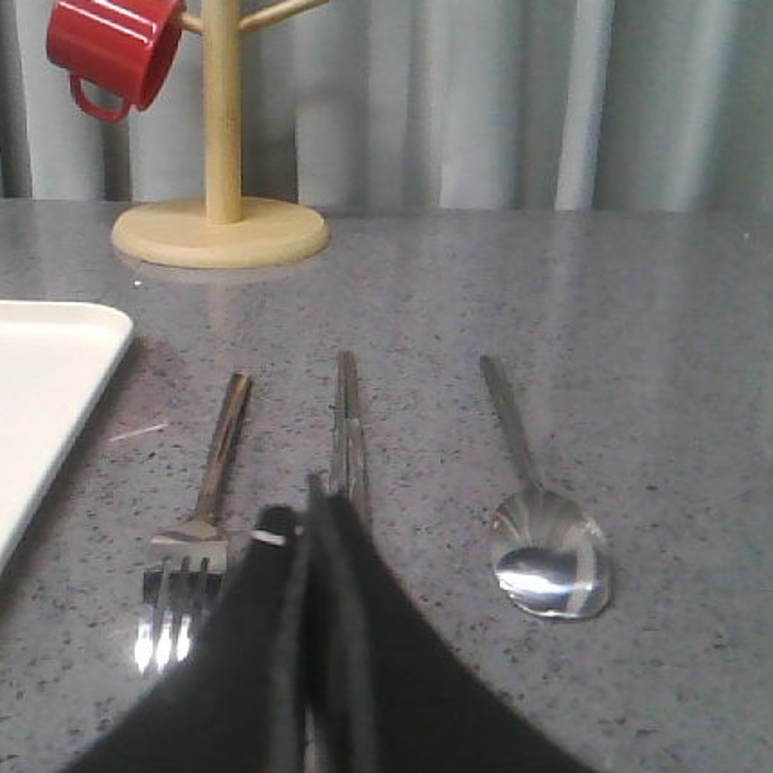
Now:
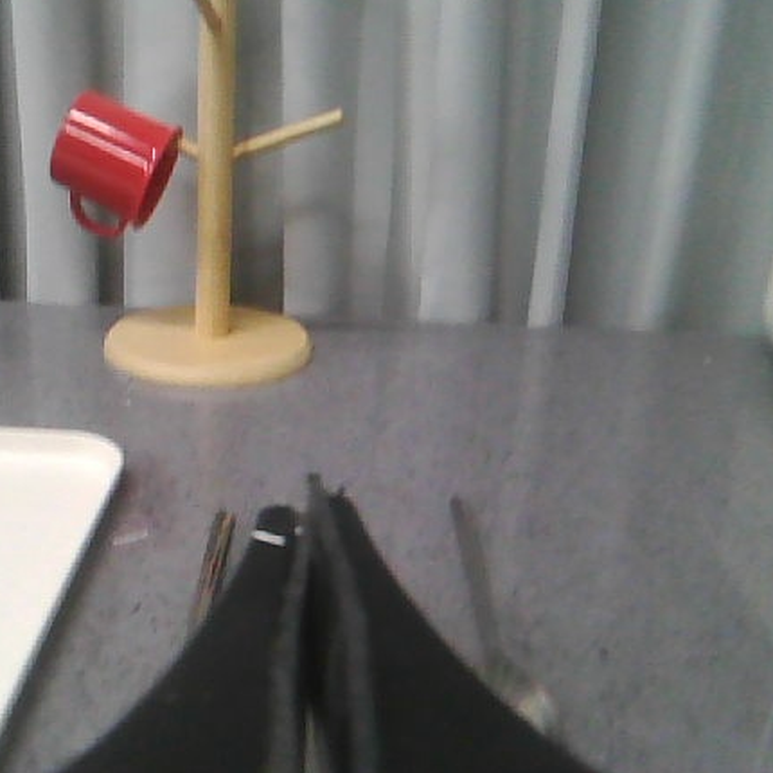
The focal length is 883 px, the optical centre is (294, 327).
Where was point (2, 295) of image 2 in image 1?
[7, 195]
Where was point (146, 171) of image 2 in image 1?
[147, 45]
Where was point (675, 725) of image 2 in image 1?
[734, 550]
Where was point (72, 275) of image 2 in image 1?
[78, 173]
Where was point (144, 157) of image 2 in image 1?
[145, 31]
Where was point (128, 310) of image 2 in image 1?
[137, 203]
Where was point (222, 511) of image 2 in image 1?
[238, 373]
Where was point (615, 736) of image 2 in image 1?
[670, 559]
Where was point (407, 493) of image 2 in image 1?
[434, 354]
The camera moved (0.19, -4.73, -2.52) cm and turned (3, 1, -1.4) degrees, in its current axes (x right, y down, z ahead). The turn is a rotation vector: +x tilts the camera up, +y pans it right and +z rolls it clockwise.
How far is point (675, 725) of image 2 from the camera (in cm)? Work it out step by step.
In image 1: (734, 550)
Lens distortion: small
Without the rotation = (734, 550) rotated by (-3, -1, 1.4) degrees = (715, 608)
Parallax in y = 608 − 725 = -117 px
Pixels from centre = 608 − 327 = 281 px
Depth = (focal length × move down − pixels from centre × move ahead) / parallax = (883 × (-4.73) − 281 × (-2.52)) / (-117) = (-4176.59 − (-708.12)) / (-117) = -3468.47 / (-117) = 29.6 cm
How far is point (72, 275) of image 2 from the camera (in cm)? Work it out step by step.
In image 1: (78, 173)
Lens distortion: small
Without the rotation = (78, 173) rotated by (-3, -1, 1.4) degrees = (67, 214)
Parallax in y = 214 − 275 = -61 px
Pixels from centre = 214 − 327 = -113 px
Depth = (focal length × move down − pixels from centre × move ahead) / parallax = (883 × (-4.73) − (-113) × (-2.52)) / (-61) = (-4176.59 − 284.76) / (-61) = -4461.35 / (-61) = 73.1 cm
